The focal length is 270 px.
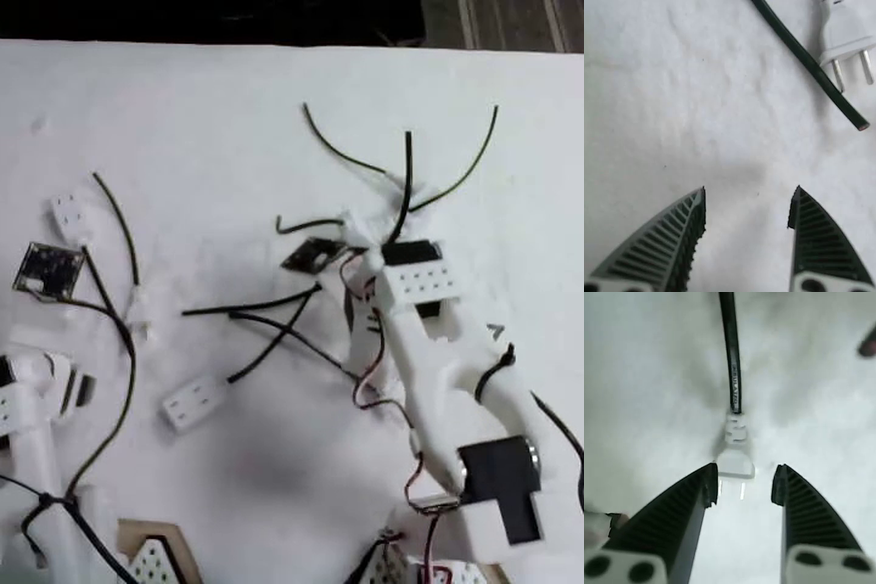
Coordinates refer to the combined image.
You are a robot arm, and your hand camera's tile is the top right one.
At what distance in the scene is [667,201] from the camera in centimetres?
15.1

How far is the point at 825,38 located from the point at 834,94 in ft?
0.080

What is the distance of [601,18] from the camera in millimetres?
144

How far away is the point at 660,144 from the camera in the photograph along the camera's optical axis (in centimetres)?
14.8

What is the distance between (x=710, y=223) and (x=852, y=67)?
10.5 cm

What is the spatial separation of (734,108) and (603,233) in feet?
0.349

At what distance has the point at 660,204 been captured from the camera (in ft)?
0.500

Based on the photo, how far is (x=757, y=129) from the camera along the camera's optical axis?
139 millimetres

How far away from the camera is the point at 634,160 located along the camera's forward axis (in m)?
0.151

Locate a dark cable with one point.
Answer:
(800, 55)

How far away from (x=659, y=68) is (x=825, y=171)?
0.099 meters

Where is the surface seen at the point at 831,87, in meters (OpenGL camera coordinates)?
(0.046, 0.026, -0.126)

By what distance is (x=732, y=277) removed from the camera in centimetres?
15.1

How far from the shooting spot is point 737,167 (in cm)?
14.3

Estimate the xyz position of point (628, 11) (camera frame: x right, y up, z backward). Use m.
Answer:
(-0.053, 0.070, -0.141)
